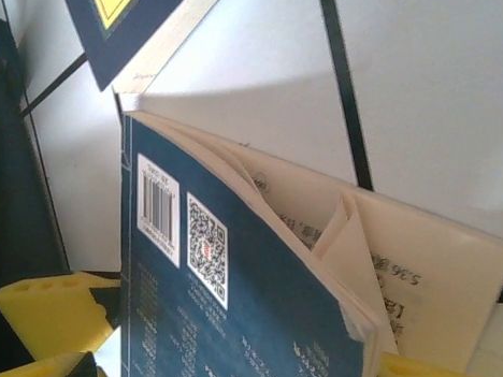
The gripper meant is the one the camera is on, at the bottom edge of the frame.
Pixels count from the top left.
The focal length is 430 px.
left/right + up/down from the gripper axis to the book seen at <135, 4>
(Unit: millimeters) left by 24, up by 73
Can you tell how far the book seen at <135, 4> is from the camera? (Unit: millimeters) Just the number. 127
